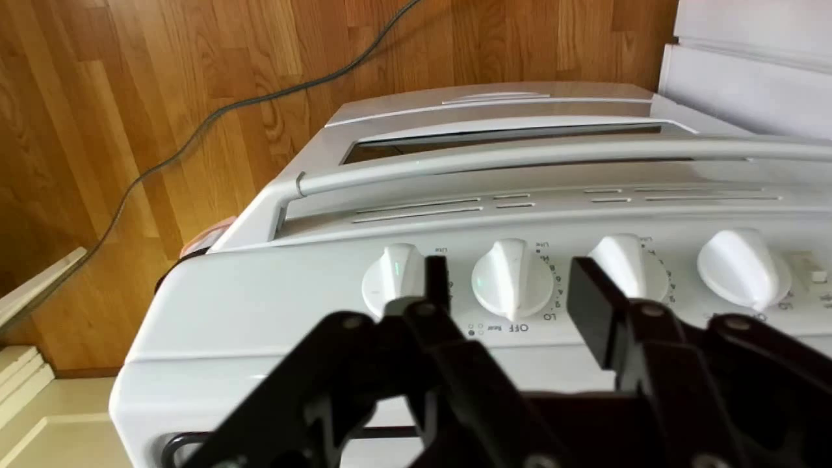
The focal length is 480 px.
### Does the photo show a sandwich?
Nope

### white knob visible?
Yep

